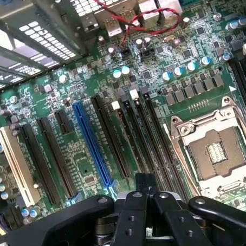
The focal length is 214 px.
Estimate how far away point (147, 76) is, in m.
0.220
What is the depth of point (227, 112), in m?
0.213
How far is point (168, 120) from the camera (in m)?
0.222
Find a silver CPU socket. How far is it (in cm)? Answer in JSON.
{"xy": [218, 150], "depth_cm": 21.9}
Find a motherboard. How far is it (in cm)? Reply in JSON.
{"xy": [91, 85], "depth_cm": 22.4}
